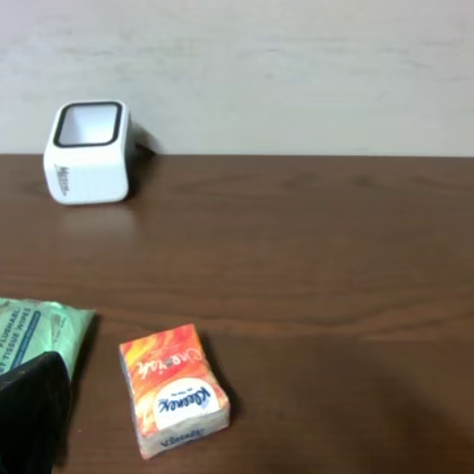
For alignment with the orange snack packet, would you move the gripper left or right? left
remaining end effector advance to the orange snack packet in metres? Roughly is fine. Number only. 0.11
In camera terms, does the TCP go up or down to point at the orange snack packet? down
